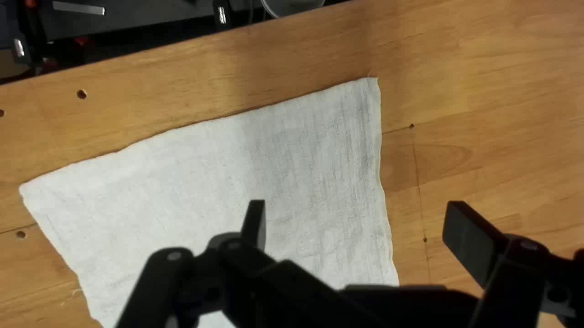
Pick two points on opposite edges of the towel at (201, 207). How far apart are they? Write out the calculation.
Real size ≈ 37.5 cm
Endpoints: (43, 232), (379, 181)
Apparent size = sqrt((379 - 43)^2 + (232 - 181)^2) = 340 px
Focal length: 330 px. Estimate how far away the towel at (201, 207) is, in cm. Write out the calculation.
Depth = focal length * real size / apparent size = 330 * 37.5 / 340 = 36.4 cm
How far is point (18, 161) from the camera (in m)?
0.341
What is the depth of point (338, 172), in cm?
38.2
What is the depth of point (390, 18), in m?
0.336
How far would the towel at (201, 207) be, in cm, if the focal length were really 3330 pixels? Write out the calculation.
Depth = focal length * real size / apparent size = 3330 * 37.5 / 340 = 367.3 cm
